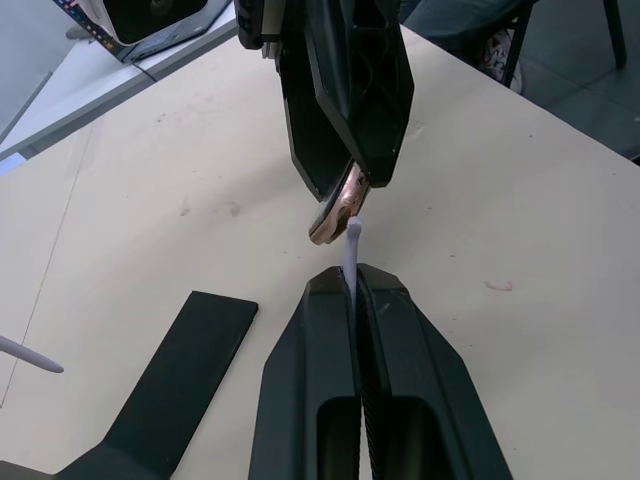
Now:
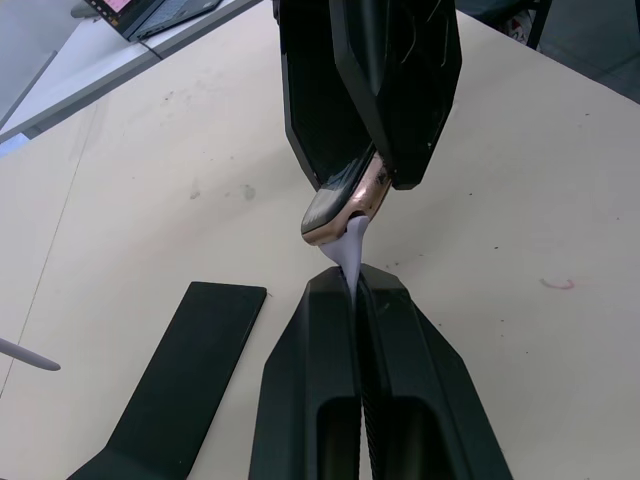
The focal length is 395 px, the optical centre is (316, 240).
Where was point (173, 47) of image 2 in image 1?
[166, 69]
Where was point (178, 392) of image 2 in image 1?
[168, 392]
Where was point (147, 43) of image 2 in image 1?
[140, 65]
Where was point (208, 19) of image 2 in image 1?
[199, 42]
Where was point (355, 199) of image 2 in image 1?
moved
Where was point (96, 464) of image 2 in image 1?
[93, 459]
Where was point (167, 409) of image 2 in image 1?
[158, 408]
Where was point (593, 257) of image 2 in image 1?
[531, 263]
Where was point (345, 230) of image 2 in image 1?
moved
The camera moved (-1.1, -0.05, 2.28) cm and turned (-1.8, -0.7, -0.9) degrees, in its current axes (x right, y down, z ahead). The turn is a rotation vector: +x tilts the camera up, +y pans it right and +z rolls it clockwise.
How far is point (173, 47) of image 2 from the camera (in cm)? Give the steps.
In image 1: (166, 69)
Lens distortion: small
Without the rotation = (166, 69) rotated by (1.8, 0.7, 0.9) degrees = (172, 53)
Disparity in y = 53 - 47 = 6 px, too small to triangulate
Depth: about 76.8 cm
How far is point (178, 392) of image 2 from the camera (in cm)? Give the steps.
In image 1: (168, 392)
Lens distortion: small
Without the rotation = (168, 392) rotated by (1.8, 0.7, 0.9) degrees = (173, 375)
Disparity in y = 375 - 392 = -17 px
Pixels from centre = 375 - 240 = 135 px
Depth = (focal length * move down - pixels from centre * move ahead) / disparity = (395 * (-0.05) - 135 * 2.28) / (-17) = (-19.75 - 307.8) / (-17) = -327.55 / (-17) = 19.3 cm
